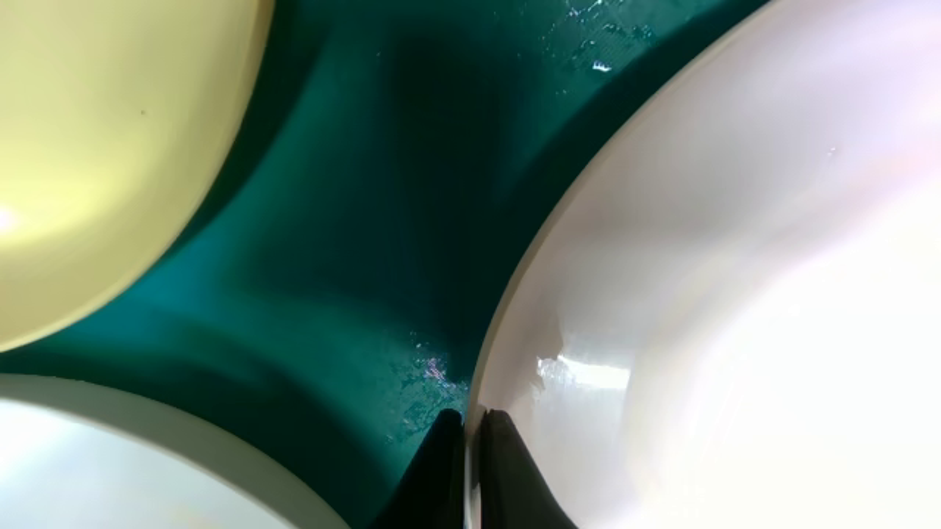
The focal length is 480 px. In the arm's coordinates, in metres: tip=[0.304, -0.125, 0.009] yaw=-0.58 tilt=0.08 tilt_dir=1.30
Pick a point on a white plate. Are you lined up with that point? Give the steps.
White plate: at (710, 359)
Going straight down, the gripper lands at: (470, 398)
Gap right in the picture ≈ 0.051 m
Gap up in the picture ≈ 0.012 m
Picture right, in the arm's axes = (cos(yaw), sin(yaw)) = (cos(-0.58), sin(-0.58)) = (0.836, -0.548)
Picture up, in the arm's axes = (-sin(yaw), cos(yaw)) = (0.548, 0.836)
Move = gap right × picture right + gap up × picture up = 0.051 × (0.836, -0.548) + 0.012 × (0.548, 0.836) = (0.049, -0.018) m
Goal = tip + move = (0.304, -0.125) + (0.049, -0.018) = (0.353, -0.143) m
Distance to move = √(0.049² + (-0.018)²) = 0.052 m
Lined up (within 0.02 m)? 0.052 ≥ 0.02, so no
